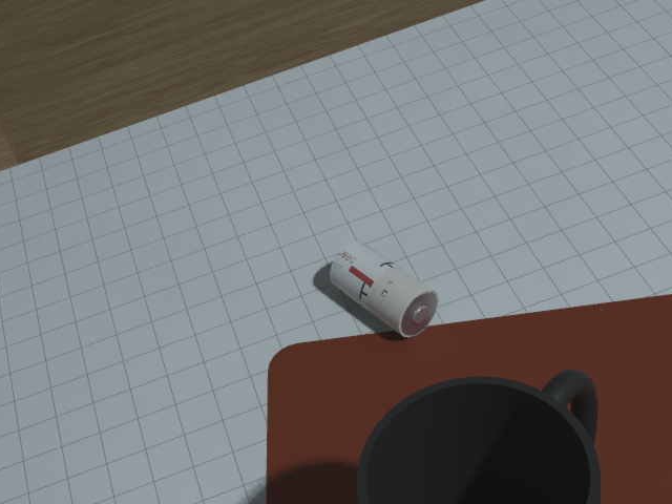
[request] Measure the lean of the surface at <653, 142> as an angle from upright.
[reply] 90°
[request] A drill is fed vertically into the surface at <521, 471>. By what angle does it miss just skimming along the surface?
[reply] 0°
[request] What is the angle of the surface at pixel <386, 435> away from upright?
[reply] 1°
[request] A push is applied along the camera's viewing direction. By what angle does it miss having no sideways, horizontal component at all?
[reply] 45°
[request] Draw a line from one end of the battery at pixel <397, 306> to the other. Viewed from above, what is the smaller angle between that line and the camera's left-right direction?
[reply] 49°
